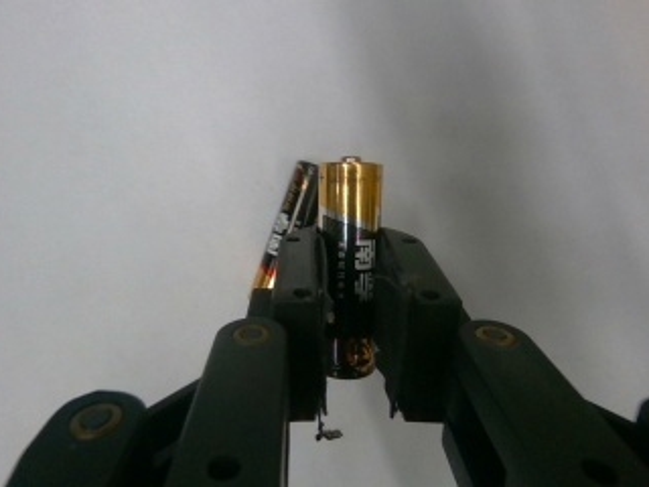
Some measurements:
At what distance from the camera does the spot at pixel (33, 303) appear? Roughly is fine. 15 cm
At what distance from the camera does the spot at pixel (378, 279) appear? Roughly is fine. 9 cm
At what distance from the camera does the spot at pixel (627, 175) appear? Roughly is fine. 16 cm
